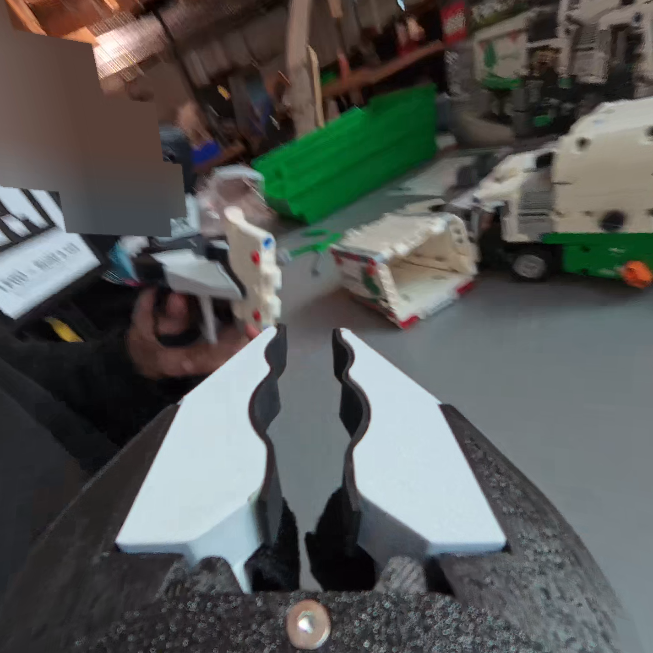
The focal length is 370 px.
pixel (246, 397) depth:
95 mm.
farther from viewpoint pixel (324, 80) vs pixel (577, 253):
Pixel (324, 80).
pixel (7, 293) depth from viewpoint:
489 mm.
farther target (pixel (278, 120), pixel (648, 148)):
Pixel (278, 120).
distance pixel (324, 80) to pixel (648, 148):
5032 mm.
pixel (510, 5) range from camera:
494 mm.
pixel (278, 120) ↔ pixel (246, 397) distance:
1606 mm.
